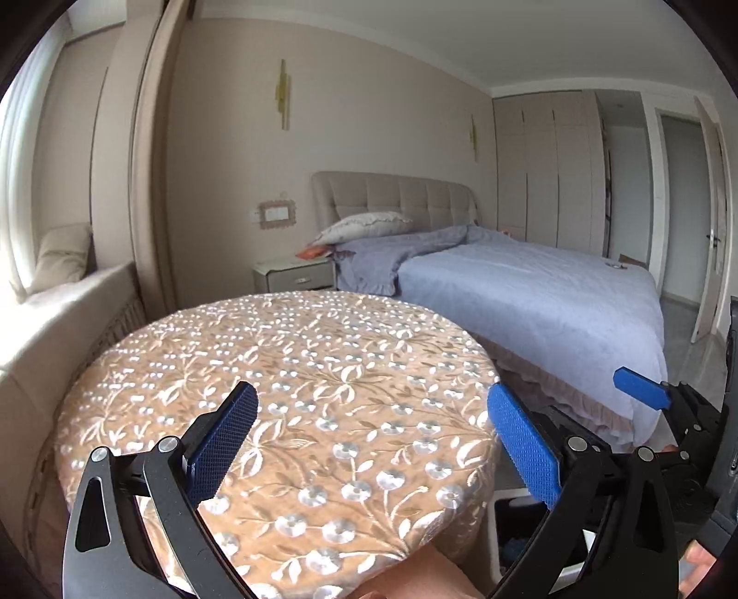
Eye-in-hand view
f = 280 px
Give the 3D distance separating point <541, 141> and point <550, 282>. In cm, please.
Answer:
288.4 centimetres
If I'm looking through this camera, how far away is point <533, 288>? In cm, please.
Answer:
92.2 centimetres
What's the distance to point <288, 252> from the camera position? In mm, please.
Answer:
1985 millimetres
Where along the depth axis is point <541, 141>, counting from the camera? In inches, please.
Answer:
101.4 inches
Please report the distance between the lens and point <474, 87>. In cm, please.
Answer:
261.9 centimetres
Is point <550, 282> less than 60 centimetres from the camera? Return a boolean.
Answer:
False
